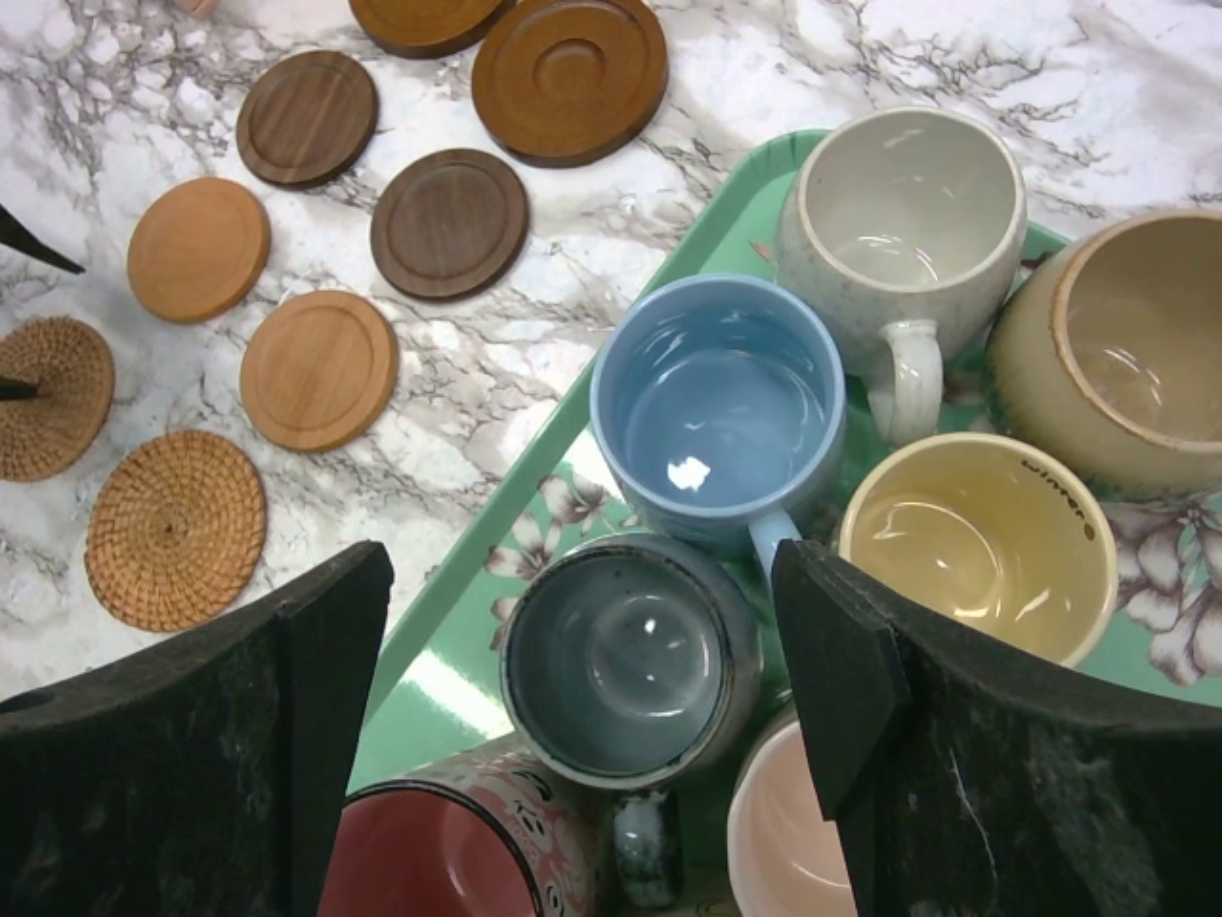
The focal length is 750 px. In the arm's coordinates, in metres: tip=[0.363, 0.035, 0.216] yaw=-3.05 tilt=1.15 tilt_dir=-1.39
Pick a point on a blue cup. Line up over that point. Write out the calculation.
Blue cup: at (718, 373)
Spot straight below the gripper: (673, 611)
Gap right in the picture: about 0.025 m
Gap up in the picture: about 0.107 m
Picture right, in the arm's axes = (cos(yaw), sin(yaw)) = (cos(-3.05), sin(-3.05)) = (-0.996, -0.091)
Picture up, in the arm's axes = (-sin(yaw), cos(yaw)) = (0.091, -0.996)
Move = gap right * picture right + gap up * picture up = 0.025 * (-0.996, -0.091) + 0.107 * (0.091, -0.996) = (-0.015, -0.109) m
New position = tip + move = (0.363, 0.035) + (-0.015, -0.109) = (0.348, -0.074) m
Length of the move = sqrt((-0.015)^2 + (-0.109)^2) = 0.110 m
Lined up before moving (within 0.02 m)? 0.110 >= 0.02, so no
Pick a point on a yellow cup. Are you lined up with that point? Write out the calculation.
Yellow cup: at (974, 524)
Spot straight below the gripper: (673, 611)
Gap right in the picture: about 0.126 m
Gap up in the picture: about 0.032 m
Picture right, in the arm's axes = (cos(yaw), sin(yaw)) = (cos(-3.05), sin(-3.05)) = (-0.996, -0.091)
Picture up, in the arm's axes = (-sin(yaw), cos(yaw)) = (0.091, -0.996)
Move = gap right * picture right + gap up * picture up = 0.126 * (-0.996, -0.091) + 0.032 * (0.091, -0.996) = (-0.123, -0.043) m
New position = tip + move = (0.363, 0.035) + (-0.123, -0.043) = (0.240, -0.008) m
Length of the move = sqrt((-0.123)^2 + (-0.043)^2) = 0.130 m
Lined up (within 0.02 m)? 0.130 >= 0.02, so no
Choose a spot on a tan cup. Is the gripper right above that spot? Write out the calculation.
Tan cup: at (1104, 348)
Spot straight below the gripper: (673, 611)
Gap right in the picture: about 0.185 m
Gap up in the picture: about 0.101 m
Picture right, in the arm's axes = (cos(yaw), sin(yaw)) = (cos(-3.05), sin(-3.05)) = (-0.996, -0.091)
Picture up, in the arm's axes = (-sin(yaw), cos(yaw)) = (0.091, -0.996)
Move = gap right * picture right + gap up * picture up = 0.185 * (-0.996, -0.091) + 0.101 * (0.091, -0.996) = (-0.175, -0.117) m
New position = tip + move = (0.363, 0.035) + (-0.175, -0.117) = (0.188, -0.082) m
Length of the move = sqrt((-0.175)^2 + (-0.117)^2) = 0.211 m
Lined up (within 0.02 m)? 0.211 >= 0.02, so no
